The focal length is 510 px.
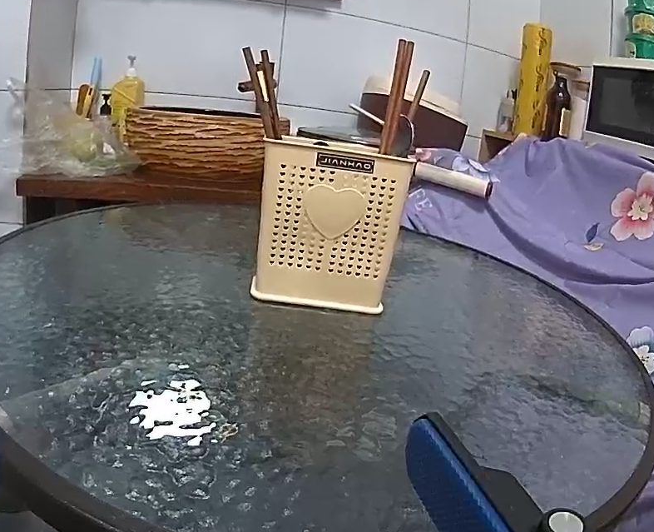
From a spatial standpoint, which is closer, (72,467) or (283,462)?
(72,467)

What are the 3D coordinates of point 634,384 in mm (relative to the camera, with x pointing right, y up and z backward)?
(330, -116, -455)

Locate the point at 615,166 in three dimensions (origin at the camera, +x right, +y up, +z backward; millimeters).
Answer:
(693, 225, -1051)

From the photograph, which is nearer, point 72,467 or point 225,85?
point 72,467

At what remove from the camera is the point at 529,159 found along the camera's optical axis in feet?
4.310

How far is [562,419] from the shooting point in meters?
0.376

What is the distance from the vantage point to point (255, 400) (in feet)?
1.095

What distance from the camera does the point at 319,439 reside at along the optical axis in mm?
306

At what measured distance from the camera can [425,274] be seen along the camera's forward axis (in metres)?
0.671

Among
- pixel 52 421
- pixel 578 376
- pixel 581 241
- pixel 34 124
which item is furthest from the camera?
pixel 581 241

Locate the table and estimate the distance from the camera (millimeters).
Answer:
[121, 345], 364 millimeters

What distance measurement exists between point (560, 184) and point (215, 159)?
83.3 centimetres

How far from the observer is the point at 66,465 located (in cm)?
22.9

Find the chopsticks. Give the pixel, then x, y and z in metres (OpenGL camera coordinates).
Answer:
(398, 92), at (0.076, 0.169, -0.485)

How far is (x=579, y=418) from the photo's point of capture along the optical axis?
381 mm

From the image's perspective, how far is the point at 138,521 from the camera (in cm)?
20.4

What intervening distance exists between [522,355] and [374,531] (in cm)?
30.2

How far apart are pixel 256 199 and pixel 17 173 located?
1.627 feet

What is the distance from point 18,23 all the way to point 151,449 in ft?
3.204
